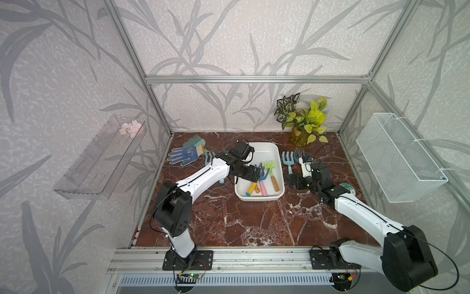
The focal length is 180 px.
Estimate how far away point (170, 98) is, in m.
1.070
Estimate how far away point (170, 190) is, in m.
0.466
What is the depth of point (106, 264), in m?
0.728
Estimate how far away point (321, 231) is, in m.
0.832
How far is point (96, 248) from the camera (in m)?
0.685
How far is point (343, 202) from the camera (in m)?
0.569
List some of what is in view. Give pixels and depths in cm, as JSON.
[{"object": "aluminium front rail", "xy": [123, 261], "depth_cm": 76.6}, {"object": "blue white work glove", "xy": [183, 155], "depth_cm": 109.9}, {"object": "green potted plant", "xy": [304, 126], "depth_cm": 94.1}, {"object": "white wire mesh basket", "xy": [395, 171], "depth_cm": 78.9}, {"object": "green rake wooden handle", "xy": [271, 165], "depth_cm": 104.7}, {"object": "pink artificial flowers", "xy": [132, 129], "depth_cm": 77.9}]
